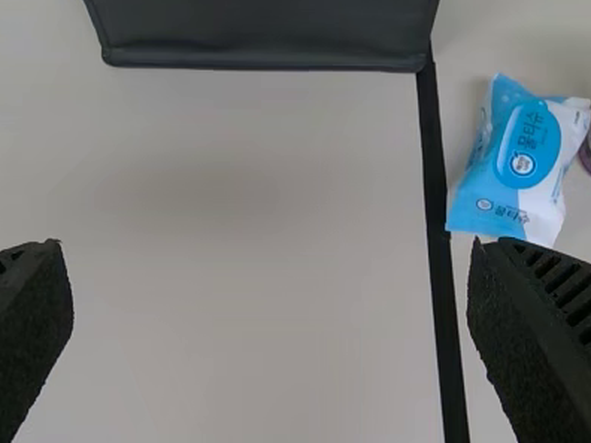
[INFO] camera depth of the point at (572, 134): 18 inches.
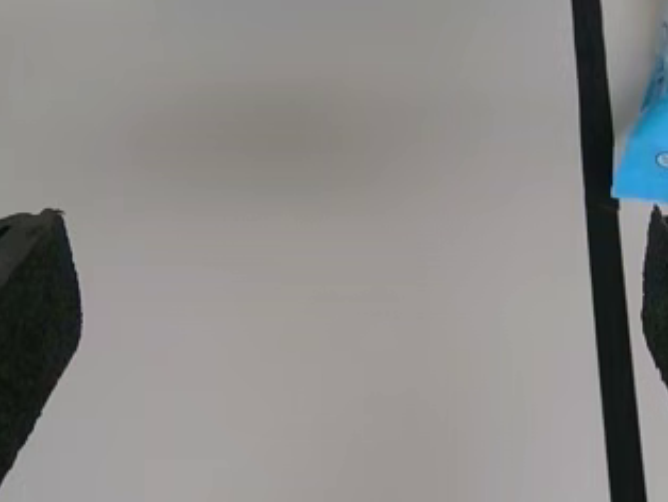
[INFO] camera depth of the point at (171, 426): 17 inches.
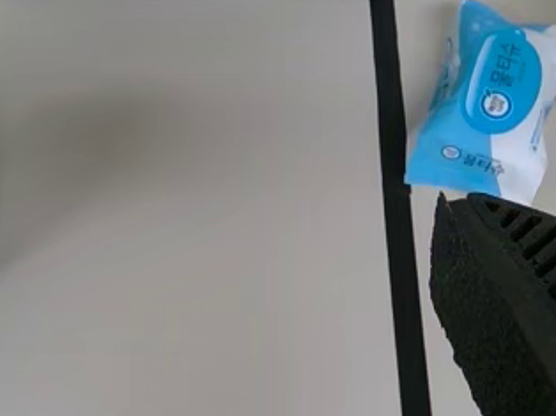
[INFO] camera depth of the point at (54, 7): 20 inches.
